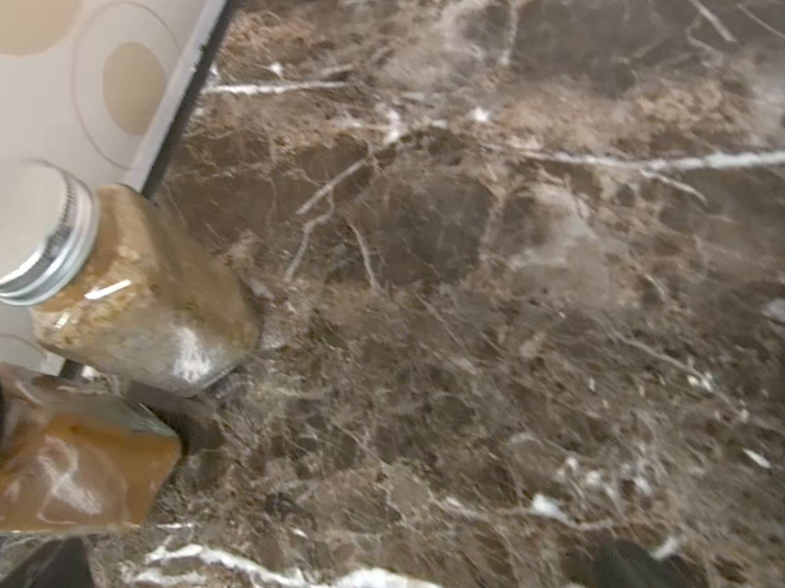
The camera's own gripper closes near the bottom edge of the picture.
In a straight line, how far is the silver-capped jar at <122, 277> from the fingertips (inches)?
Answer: Around 4.6 inches, I'd say.
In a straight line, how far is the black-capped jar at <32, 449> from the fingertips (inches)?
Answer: Around 4.9 inches, I'd say.
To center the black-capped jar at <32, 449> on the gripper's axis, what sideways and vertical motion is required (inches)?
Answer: You'd move 3.9 inches left and 1.5 inches down.
